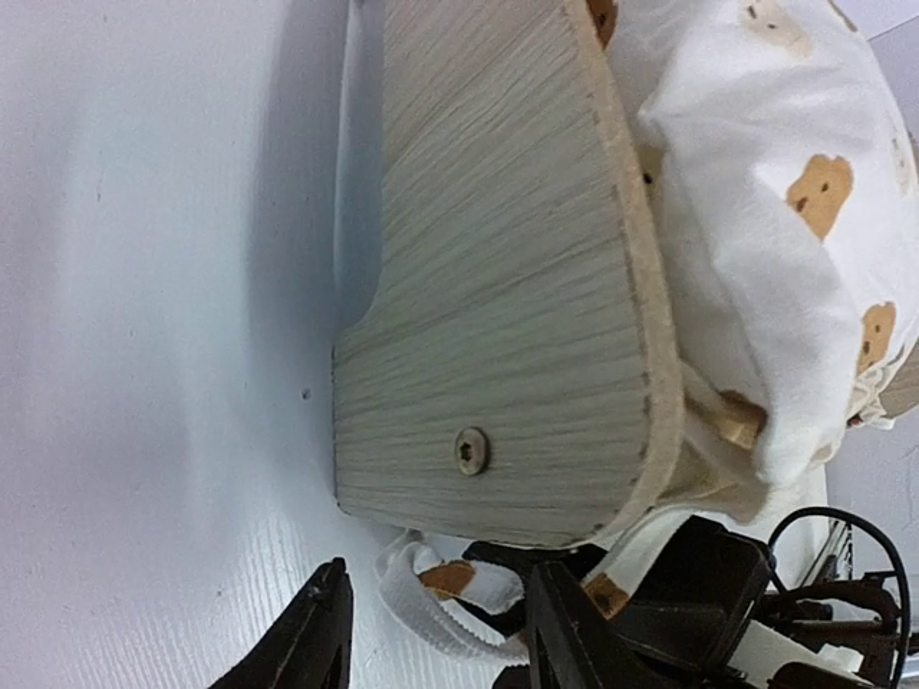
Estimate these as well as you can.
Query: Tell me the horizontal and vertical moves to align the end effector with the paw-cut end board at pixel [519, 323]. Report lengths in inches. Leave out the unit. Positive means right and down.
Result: (0.7, -1.7)
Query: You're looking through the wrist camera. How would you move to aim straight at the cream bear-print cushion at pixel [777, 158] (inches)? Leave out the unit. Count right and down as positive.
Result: (3.6, -3.4)
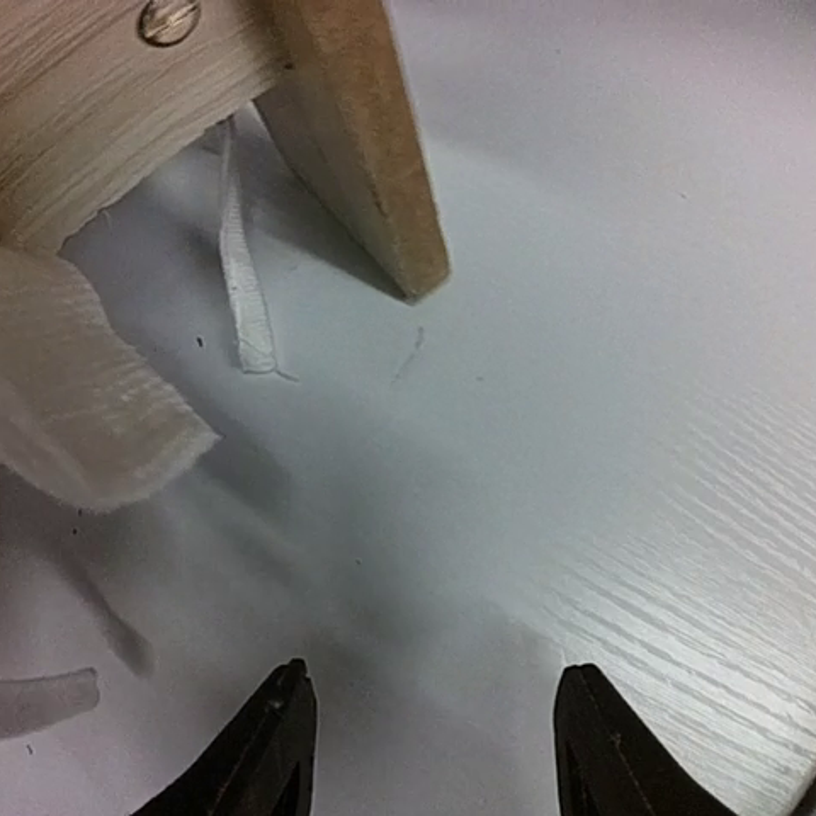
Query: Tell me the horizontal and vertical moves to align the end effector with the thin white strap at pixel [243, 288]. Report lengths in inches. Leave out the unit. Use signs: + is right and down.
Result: (-2.3, -1.8)
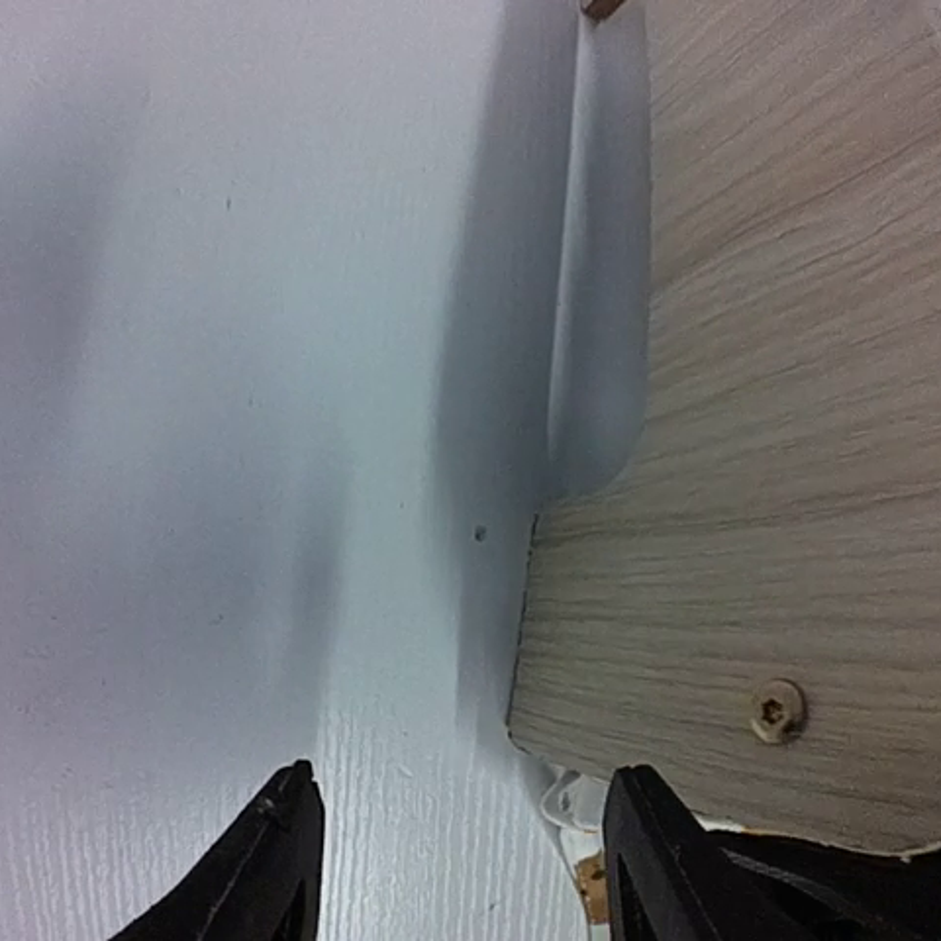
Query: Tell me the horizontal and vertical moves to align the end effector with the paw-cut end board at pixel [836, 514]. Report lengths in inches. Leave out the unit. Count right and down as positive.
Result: (2.6, -1.3)
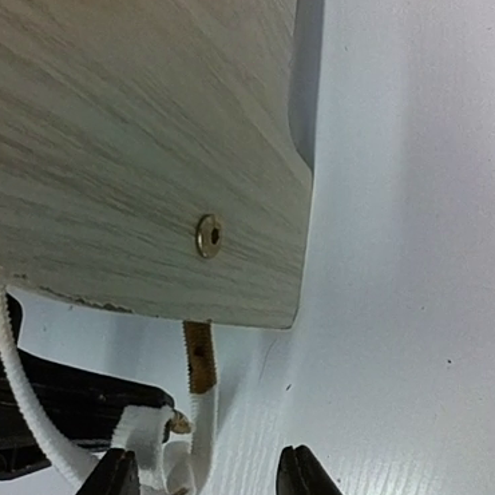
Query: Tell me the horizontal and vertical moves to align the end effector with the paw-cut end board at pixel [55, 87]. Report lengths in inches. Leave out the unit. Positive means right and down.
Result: (-1.2, -3.0)
